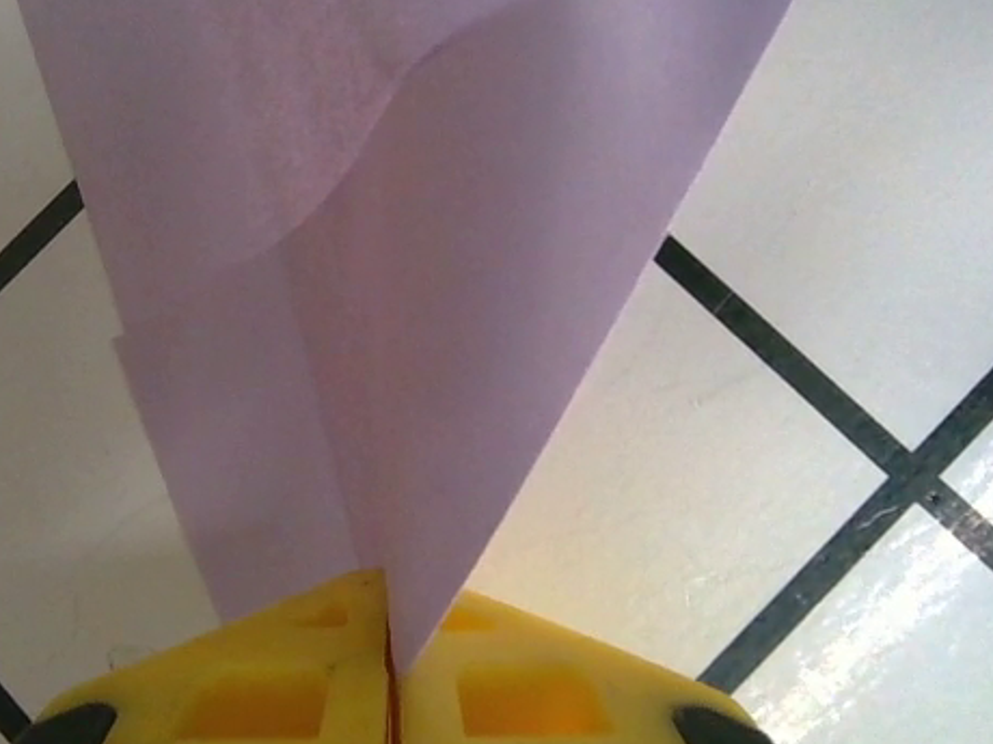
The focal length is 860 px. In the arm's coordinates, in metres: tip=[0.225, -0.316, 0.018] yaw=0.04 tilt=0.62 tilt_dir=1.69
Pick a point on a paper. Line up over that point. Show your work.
Paper: at (424, 197)
Where the gripper would land: (395, 599)
Gap right in the picture ≈ 0.004 m
Gap up in the picture ≈ 0.050 m
Picture right, in the arm's axes = (cos(yaw), sin(yaw)) = (cos(0.04), sin(0.04)) = (0.999, 0.040)
Picture up, in the arm's axes = (-sin(yaw), cos(yaw)) = (-0.040, 0.999)
Move = gap right × picture right + gap up × picture up = 0.004 × (0.999, 0.040) + 0.050 × (-0.040, 0.999) = (0.002, 0.050) m
New position = tip + move = (0.225, -0.316) + (0.002, 0.050) = (0.227, -0.266) m
Length of the move = √(0.002² + 0.050²) = 0.050 m
Lined up to begin with (within 0.02 m)? 0.050 ≥ 0.02, so no
